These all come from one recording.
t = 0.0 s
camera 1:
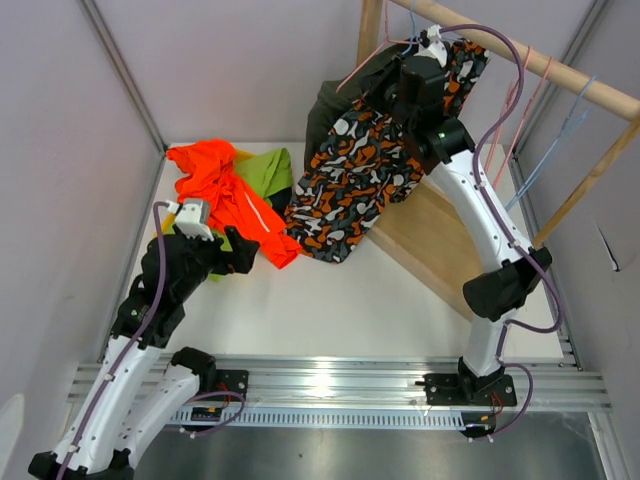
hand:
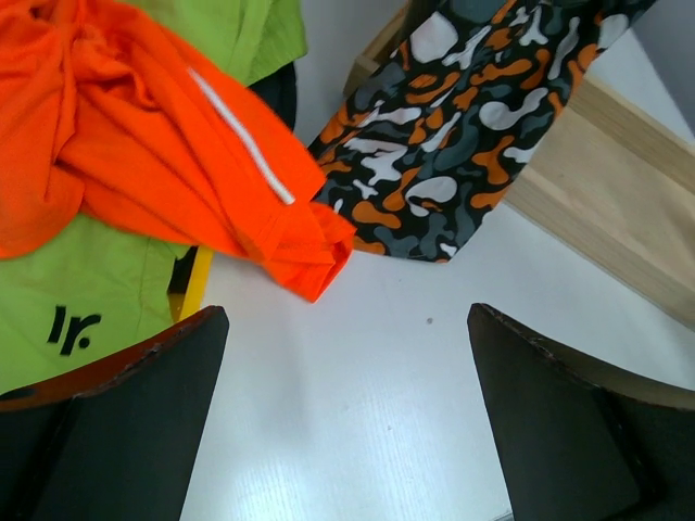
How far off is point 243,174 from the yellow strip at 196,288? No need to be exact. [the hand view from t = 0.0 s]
Approximately 10 centimetres

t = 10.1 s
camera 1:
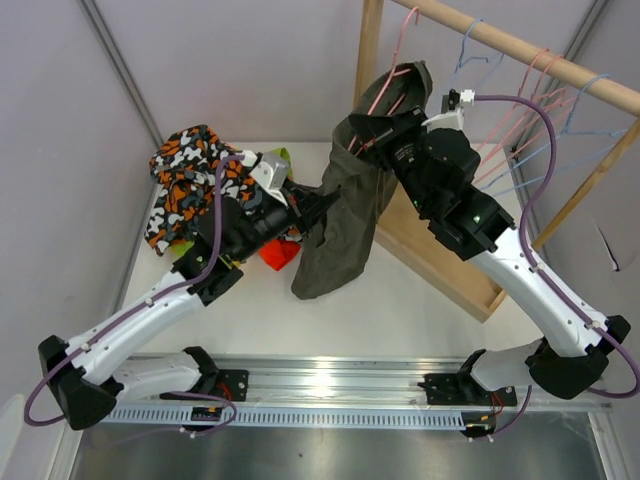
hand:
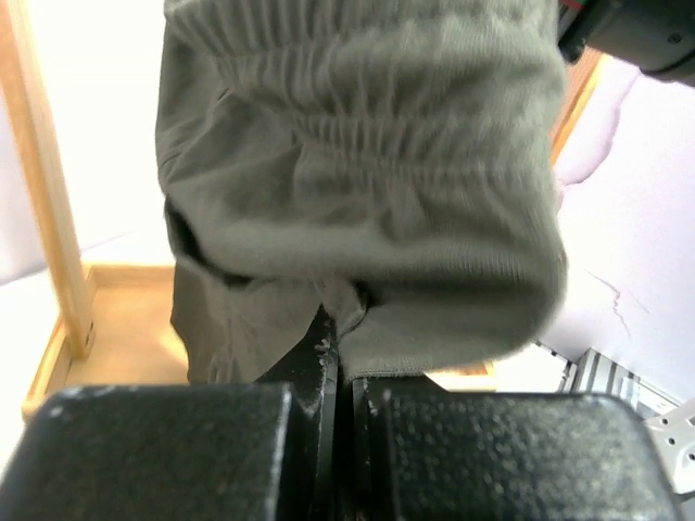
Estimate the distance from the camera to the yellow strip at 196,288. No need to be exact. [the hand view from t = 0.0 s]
Approximately 34 centimetres

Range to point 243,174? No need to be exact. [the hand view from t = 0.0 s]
Approximately 33 centimetres

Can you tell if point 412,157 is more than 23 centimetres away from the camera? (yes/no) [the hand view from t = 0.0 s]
Yes

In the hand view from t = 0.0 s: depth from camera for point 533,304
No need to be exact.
Approximately 49 centimetres

